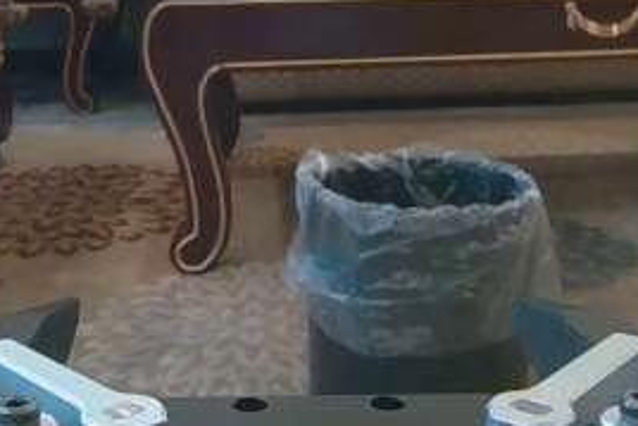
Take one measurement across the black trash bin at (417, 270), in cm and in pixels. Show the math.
Real span ≈ 24.6 cm
Endpoints: (289, 274), (555, 267)
Span in the image = √((555 − 289)² + (274 − 267)²) = 266 px
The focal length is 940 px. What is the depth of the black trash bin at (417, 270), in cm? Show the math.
Distance from the camera = focal length × real span ÷ span in the image = 940 × 24.6 ÷ 266 = 86.9 cm
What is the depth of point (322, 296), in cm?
84.9
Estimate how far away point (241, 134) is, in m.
2.312
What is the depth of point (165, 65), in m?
1.364
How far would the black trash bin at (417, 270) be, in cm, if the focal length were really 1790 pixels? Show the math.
Distance from the camera = focal length × real span ÷ span in the image = 1790 × 24.6 ÷ 266 = 165.5 cm
